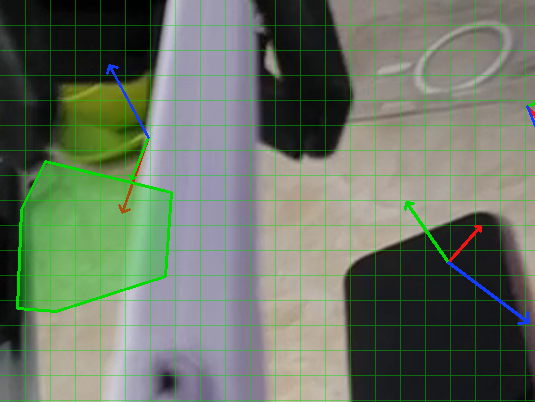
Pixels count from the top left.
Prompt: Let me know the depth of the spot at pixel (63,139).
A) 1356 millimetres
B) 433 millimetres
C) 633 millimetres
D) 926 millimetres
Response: C) 633 millimetres

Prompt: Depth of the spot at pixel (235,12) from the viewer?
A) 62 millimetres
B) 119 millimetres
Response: B) 119 millimetres

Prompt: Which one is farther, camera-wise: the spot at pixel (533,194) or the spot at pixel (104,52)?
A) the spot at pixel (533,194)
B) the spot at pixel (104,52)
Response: A) the spot at pixel (533,194)

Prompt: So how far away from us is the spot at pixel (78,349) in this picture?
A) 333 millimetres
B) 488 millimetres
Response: B) 488 millimetres

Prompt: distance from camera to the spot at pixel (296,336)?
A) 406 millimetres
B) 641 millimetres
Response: A) 406 millimetres

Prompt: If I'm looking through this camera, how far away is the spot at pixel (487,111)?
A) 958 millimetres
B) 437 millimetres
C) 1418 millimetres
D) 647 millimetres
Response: B) 437 millimetres

